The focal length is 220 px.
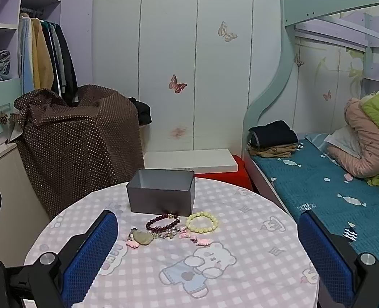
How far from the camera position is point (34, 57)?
35.68 inches

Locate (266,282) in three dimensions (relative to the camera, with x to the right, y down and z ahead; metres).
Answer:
(0.118, 0.207, 0.300)

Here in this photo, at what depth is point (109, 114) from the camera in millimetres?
946

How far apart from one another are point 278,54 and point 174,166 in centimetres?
110.1

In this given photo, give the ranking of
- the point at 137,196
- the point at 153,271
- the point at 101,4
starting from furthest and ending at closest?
the point at 101,4, the point at 137,196, the point at 153,271

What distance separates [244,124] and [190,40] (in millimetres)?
729

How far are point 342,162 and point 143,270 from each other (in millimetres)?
1386

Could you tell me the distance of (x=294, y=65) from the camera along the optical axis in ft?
4.785

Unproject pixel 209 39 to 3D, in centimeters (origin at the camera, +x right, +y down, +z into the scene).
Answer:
(12.3, -78.6, 139.5)

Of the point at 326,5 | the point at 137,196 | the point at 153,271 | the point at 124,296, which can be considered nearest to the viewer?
the point at 124,296

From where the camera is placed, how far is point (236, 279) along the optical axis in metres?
0.314

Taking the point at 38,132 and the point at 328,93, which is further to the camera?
the point at 328,93

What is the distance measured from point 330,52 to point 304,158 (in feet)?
3.036

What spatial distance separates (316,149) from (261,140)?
1.584 feet

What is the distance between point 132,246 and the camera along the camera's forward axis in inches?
15.31

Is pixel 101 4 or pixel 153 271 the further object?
pixel 101 4

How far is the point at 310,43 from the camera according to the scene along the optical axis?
1386 mm

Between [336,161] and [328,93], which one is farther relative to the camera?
[328,93]

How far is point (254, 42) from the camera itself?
1.401m

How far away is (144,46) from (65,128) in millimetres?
870

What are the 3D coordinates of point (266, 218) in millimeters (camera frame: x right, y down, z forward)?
(167, 142, 456)

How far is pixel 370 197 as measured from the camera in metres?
0.890

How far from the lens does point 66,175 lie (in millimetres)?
909
